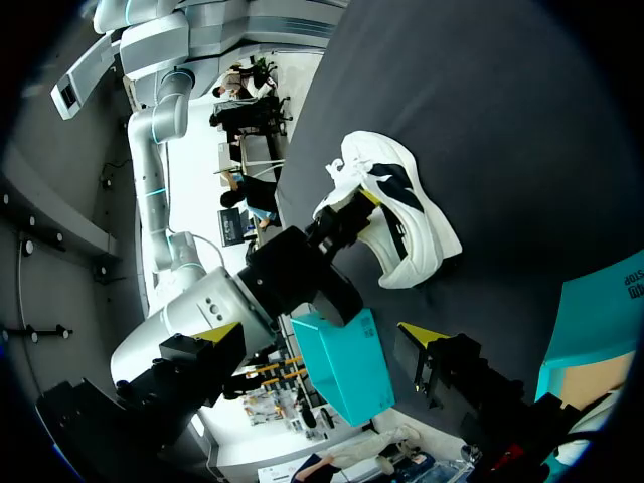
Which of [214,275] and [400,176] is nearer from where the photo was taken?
[214,275]

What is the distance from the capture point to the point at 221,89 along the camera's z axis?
302.6 cm

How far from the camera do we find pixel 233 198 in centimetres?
202.0

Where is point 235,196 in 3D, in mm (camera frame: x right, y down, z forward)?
(-869, -514, 2035)

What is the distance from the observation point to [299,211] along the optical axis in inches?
33.38

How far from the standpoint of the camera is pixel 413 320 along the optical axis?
0.361 metres

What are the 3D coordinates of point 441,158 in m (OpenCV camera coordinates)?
(0.168, -0.122, 0.243)

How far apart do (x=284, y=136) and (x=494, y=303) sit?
3616 millimetres

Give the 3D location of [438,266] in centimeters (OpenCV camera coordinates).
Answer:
(15.0, 2.5, 24.0)

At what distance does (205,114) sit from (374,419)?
6.434m

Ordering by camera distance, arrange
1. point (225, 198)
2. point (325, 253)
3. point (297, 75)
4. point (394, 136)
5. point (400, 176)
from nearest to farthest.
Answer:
point (325, 253) < point (400, 176) < point (394, 136) < point (225, 198) < point (297, 75)

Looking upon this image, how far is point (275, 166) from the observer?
3.275 m

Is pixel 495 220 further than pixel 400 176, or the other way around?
pixel 400 176

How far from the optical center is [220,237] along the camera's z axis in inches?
120.76

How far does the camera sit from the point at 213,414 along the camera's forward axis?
2.284 meters

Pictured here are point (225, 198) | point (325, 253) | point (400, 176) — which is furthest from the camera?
point (225, 198)

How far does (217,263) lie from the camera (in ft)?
9.797

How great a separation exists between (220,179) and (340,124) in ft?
11.271

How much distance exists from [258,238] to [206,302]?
2666mm

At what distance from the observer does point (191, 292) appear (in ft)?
0.548

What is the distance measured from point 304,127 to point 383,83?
1.298 ft

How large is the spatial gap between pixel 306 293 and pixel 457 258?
0.215 metres
